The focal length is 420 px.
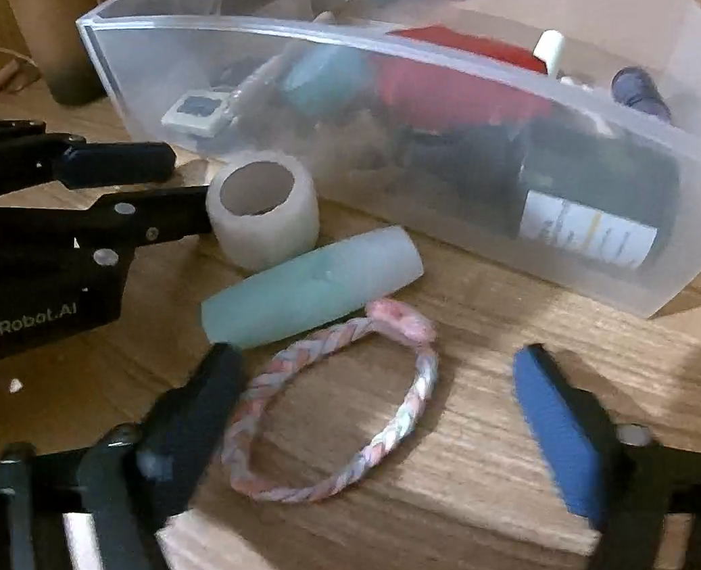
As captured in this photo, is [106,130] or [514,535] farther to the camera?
[106,130]

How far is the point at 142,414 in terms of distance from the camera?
12.1 cm

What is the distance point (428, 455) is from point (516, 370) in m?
0.03

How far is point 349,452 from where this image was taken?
11.2 cm

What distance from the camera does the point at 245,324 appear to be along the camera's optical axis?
0.406 ft

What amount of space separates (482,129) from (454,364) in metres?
0.07

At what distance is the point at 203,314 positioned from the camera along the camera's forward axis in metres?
0.13

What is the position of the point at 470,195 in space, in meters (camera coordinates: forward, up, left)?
(0.119, 0.026, -0.036)

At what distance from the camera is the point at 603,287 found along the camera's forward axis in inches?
4.75

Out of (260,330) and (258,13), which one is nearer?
(260,330)

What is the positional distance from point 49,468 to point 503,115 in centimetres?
12.6

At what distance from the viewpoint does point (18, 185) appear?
0.12 metres

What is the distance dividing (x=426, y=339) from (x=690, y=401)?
0.10 metres

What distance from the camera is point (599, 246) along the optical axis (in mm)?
108

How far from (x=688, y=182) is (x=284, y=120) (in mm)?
121

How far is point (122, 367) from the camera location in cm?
13.0

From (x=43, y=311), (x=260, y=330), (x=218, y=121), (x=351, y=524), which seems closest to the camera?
(x=43, y=311)

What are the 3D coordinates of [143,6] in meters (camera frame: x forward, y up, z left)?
(0.148, 0.128, 0.102)

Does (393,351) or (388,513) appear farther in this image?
(393,351)

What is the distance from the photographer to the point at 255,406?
120mm

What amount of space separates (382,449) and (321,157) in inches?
3.77

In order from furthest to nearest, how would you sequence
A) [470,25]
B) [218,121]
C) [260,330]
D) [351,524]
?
[470,25]
[218,121]
[260,330]
[351,524]

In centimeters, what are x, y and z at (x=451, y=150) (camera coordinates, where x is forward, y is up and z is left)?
(10.7, 3.6, -2.7)
